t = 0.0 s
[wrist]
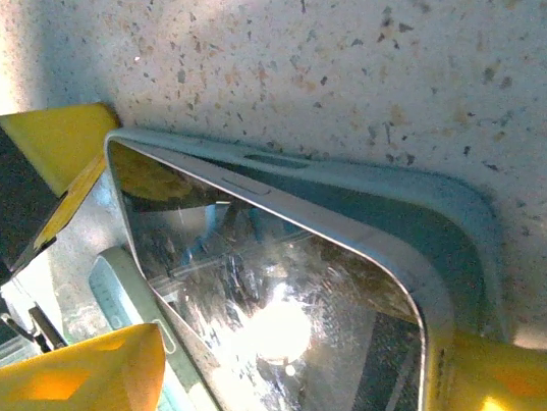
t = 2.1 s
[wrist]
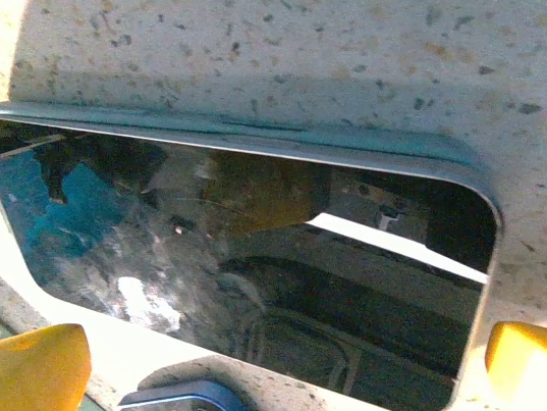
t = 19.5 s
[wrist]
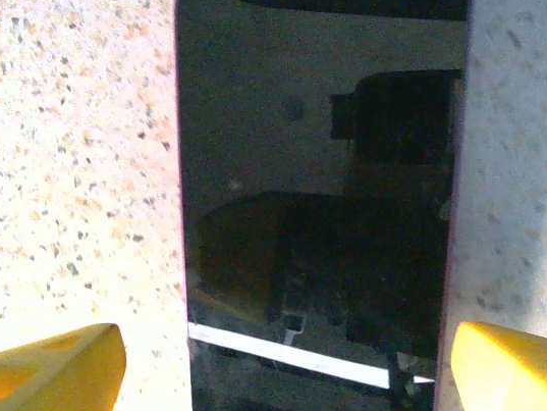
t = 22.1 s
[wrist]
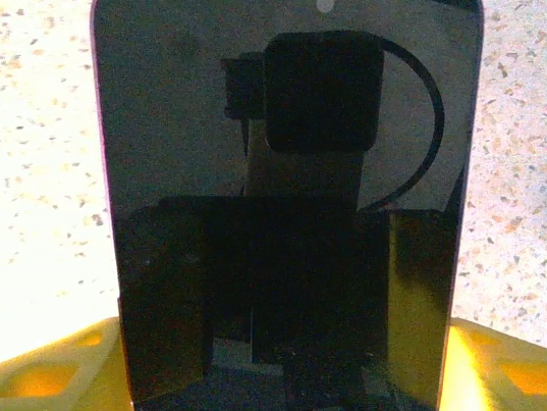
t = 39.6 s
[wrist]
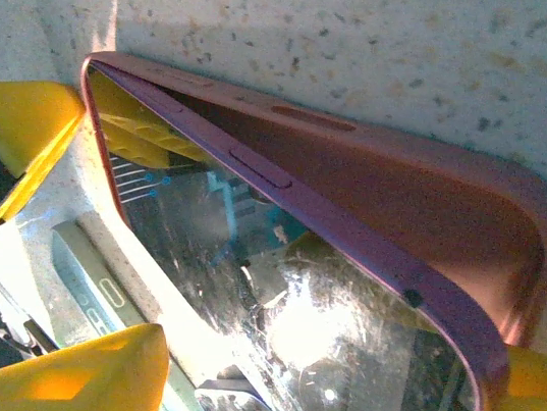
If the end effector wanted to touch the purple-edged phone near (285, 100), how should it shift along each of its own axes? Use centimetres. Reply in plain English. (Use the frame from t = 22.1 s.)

Using the gripper's own axes, the move from the fingertips to the purple-edged phone near (285, 100) is 0.1 centimetres to the left, 5.4 centimetres up and 1.1 centimetres forward.

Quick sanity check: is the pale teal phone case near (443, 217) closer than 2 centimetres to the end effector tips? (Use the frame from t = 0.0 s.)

no

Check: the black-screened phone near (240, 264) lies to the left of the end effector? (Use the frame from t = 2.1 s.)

yes

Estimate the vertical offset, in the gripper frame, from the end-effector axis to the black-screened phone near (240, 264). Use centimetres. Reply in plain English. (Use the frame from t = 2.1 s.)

In the gripper frame, the vertical correction needed to align with the black-screened phone near (240, 264) is 0.9 centimetres up.

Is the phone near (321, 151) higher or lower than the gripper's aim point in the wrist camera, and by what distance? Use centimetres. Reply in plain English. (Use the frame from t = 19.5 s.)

The up/down move of the end effector in its own frame that lines it up with the phone near (321, 151) is 3.6 centimetres up.

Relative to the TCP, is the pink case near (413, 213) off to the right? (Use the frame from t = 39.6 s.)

yes

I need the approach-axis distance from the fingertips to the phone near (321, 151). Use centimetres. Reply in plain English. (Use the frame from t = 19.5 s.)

The forward offset of the phone near (321, 151) from the gripper's fingertips along the gripper's axis is 3.3 centimetres.

